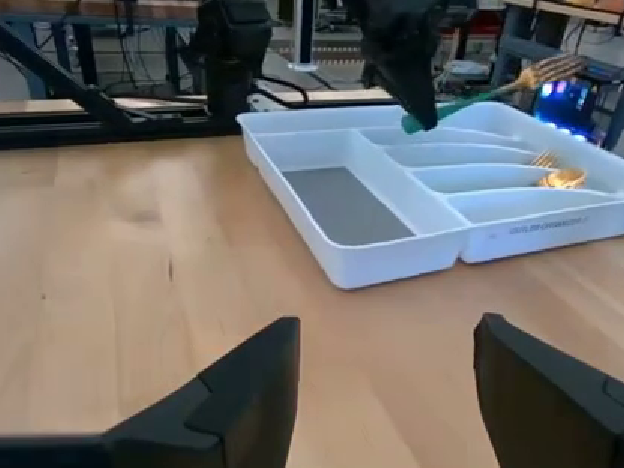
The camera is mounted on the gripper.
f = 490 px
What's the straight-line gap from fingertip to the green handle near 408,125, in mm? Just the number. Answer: 407
